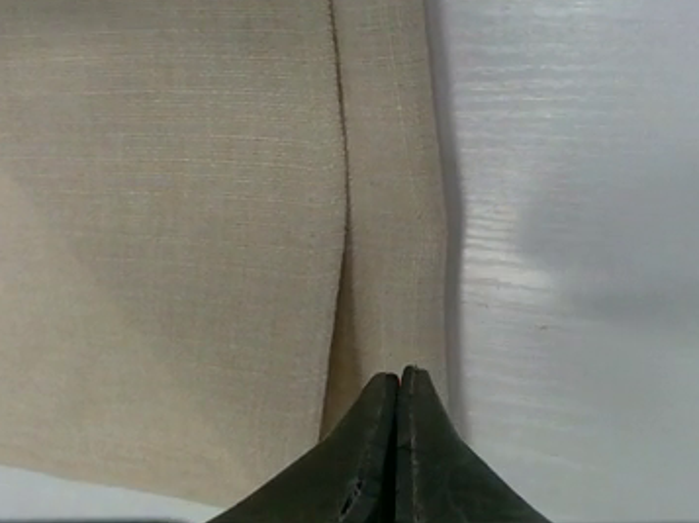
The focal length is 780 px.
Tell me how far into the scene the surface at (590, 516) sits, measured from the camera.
19.7 centimeters
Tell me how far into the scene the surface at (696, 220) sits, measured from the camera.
16.1 centimeters
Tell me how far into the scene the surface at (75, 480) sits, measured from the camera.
28.4 centimeters
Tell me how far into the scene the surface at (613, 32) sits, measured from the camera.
15.6 centimeters
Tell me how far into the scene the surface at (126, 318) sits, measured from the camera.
24.4 centimeters
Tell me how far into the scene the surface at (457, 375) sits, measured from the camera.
20.0 centimeters
